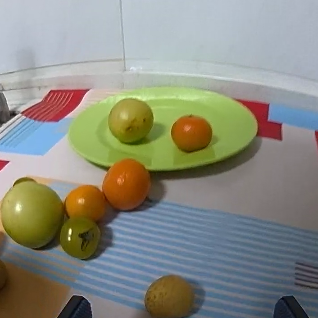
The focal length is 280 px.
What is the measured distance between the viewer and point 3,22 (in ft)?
1.522

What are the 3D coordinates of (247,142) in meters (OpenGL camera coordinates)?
(0.088, 0.019, -0.272)

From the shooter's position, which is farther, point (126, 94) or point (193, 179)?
point (126, 94)

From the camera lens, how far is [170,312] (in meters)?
0.133

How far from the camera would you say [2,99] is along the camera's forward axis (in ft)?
1.482

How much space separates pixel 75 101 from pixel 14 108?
0.156 metres

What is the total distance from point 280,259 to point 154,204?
0.364 ft

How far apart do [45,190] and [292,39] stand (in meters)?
0.361

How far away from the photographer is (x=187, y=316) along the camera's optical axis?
0.469 ft

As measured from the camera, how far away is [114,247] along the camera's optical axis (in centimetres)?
19.3

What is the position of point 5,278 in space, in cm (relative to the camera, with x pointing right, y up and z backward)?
(-11.2, -7.8, -16.3)

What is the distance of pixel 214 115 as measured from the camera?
351 mm

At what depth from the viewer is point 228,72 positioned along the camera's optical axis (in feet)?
1.299

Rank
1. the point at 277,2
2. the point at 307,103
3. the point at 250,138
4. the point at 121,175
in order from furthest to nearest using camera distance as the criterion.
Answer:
the point at 307,103, the point at 277,2, the point at 250,138, the point at 121,175

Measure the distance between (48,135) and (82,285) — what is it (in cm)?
24.8

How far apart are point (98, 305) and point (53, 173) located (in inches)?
6.62

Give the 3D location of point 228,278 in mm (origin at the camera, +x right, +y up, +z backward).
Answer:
(45, -76, -164)

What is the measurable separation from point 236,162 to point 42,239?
197mm

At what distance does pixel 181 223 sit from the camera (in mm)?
209

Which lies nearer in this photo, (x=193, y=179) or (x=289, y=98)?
(x=193, y=179)

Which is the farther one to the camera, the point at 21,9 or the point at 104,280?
the point at 21,9

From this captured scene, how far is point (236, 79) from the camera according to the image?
0.389 m

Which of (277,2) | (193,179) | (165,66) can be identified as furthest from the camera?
(165,66)
